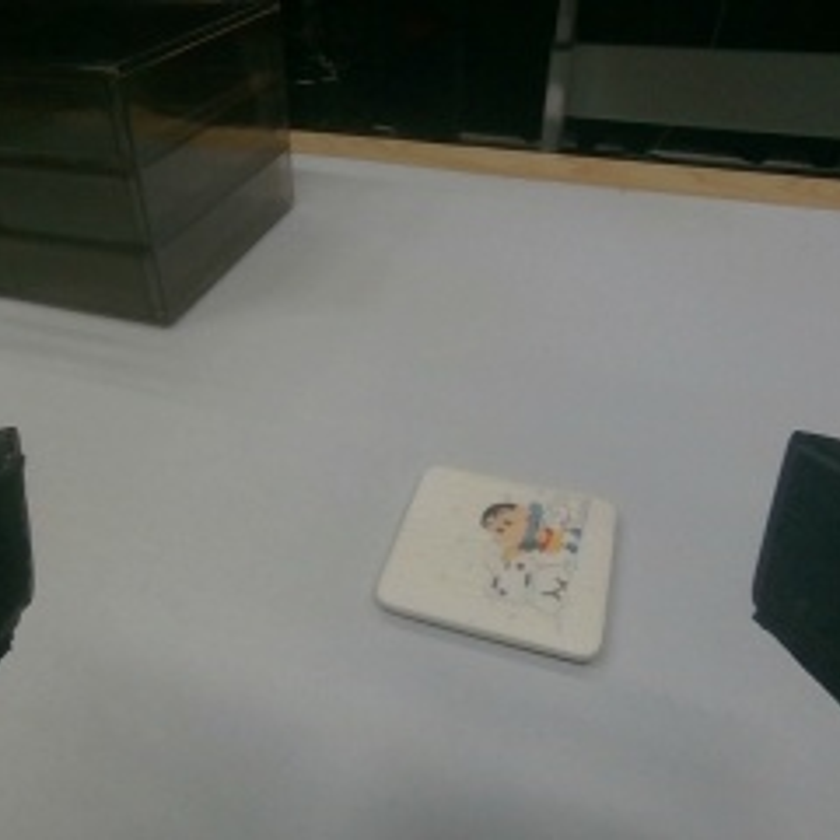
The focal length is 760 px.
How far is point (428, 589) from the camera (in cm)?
20.6
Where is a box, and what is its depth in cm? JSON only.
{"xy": [22, 148], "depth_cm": 30.1}
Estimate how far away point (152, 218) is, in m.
0.306
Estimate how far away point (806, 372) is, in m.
0.277
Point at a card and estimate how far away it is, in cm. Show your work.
Position in the image: (498, 572)
Endpoints: (399, 532), (606, 584)
Size in the image = √((606 − 399)² + (584 − 532)²) = 213 px
Actual size ≈ 5.8 cm
Depth = focal length × actual size / size in the image = 760 × 5.8 / 213 = 20.7 cm
